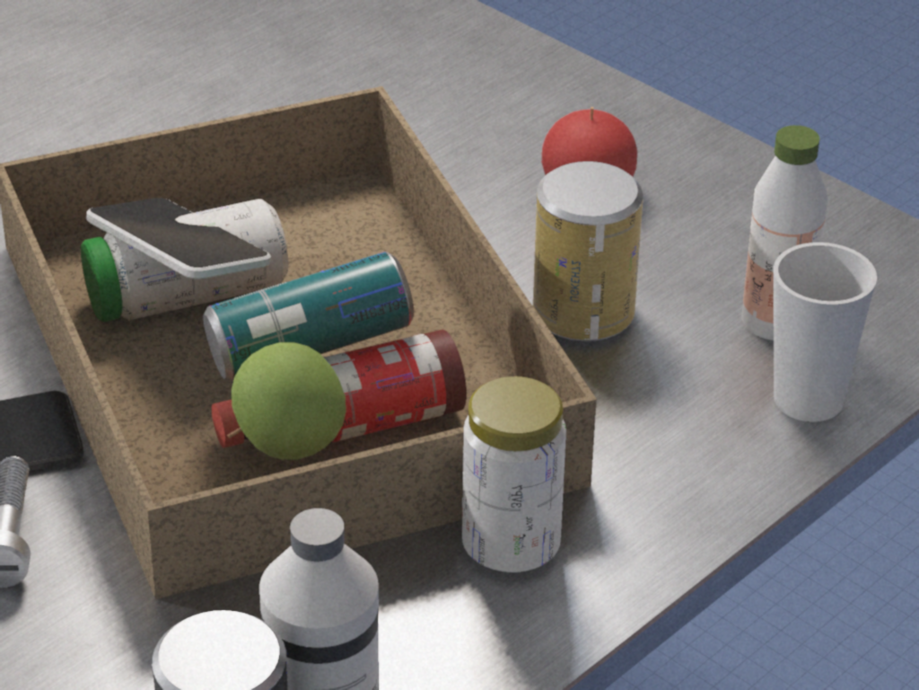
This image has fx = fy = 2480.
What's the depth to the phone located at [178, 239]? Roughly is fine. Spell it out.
six feet
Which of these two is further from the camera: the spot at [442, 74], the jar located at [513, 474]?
the spot at [442, 74]
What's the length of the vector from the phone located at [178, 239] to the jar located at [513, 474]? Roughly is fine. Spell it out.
one foot
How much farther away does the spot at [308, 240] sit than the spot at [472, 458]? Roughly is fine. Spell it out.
one foot
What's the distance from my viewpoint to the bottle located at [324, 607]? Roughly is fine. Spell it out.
five feet
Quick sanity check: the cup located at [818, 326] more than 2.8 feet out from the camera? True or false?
true
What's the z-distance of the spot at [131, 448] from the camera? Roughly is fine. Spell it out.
five feet
